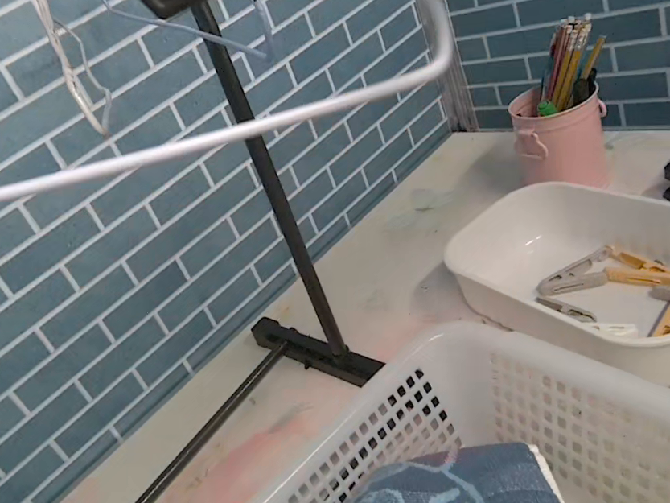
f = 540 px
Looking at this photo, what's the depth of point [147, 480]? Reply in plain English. From the viewpoint of this photo, point [147, 480] is 22.3 inches away.
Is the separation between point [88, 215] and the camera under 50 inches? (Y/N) Y
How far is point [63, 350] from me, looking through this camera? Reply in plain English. Measured from the camera, point [63, 350] is 23.6 inches away.
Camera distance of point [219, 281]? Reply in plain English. From the viewpoint of this photo, point [219, 281] is 29.2 inches away.
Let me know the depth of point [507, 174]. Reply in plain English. The estimated depth of point [507, 174] from the camera is 31.4 inches.
